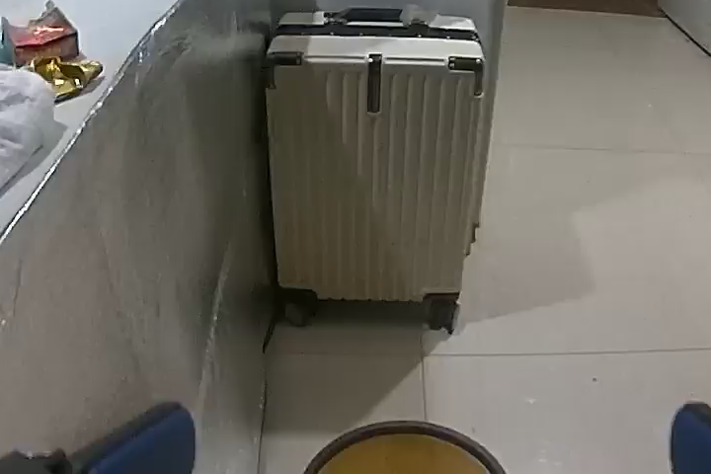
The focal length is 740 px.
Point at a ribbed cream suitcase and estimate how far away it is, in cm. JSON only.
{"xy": [375, 97], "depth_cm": 113.4}
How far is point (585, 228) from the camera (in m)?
1.715
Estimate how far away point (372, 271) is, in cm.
133.4
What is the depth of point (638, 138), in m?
2.120
